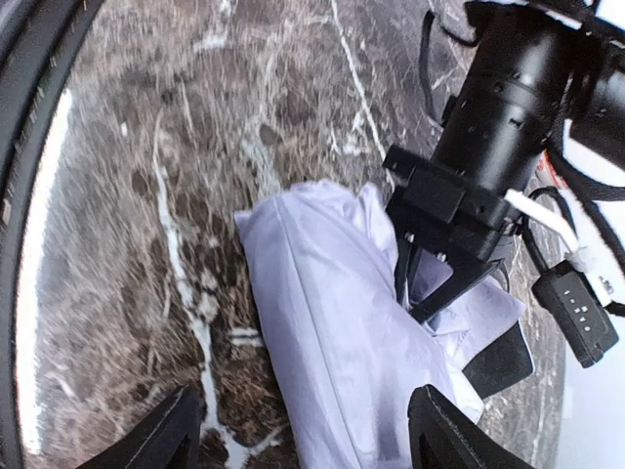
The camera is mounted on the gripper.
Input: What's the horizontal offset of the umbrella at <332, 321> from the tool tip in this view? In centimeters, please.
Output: 1.0 centimeters to the right
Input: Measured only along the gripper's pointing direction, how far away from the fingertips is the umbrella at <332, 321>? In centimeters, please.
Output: 3.0 centimeters
